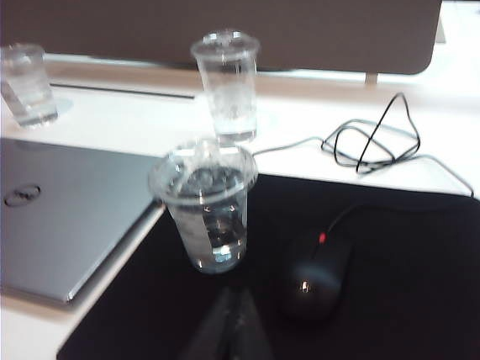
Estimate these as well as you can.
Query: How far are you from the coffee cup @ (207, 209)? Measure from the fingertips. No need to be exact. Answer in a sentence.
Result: The coffee cup @ (207, 209) sits 23 centimeters from the gripper's fingertips.
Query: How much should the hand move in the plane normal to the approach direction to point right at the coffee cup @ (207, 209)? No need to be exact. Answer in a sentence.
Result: To line the gripper up with the coffee cup @ (207, 209) in its own frame, it should move 5 centimeters to the left and 12 centimeters down.
